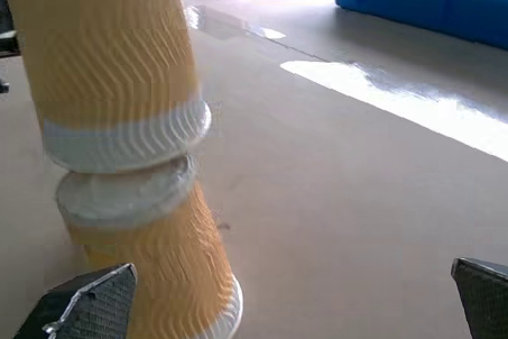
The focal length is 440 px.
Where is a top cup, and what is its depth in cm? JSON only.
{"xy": [107, 57], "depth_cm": 13.1}
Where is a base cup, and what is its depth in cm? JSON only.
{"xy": [166, 283], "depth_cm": 16.9}
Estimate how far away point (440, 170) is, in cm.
28.7
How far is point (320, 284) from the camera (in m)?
0.222
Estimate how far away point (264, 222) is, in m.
0.265
